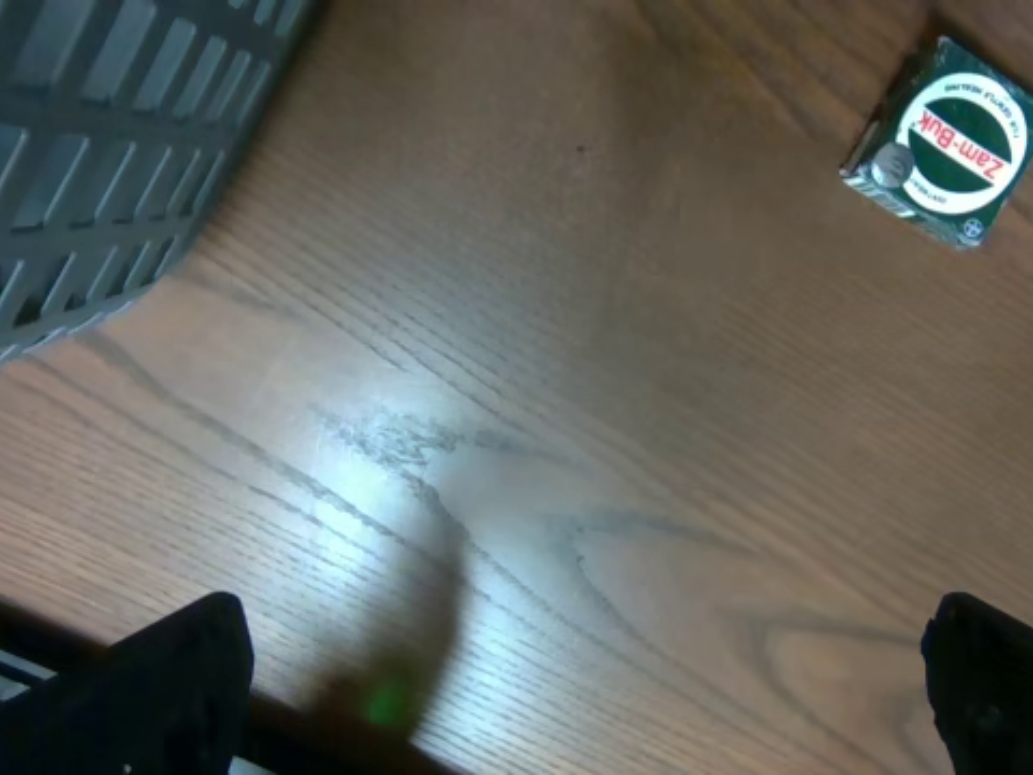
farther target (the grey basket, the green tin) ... green tin
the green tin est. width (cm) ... 6.5
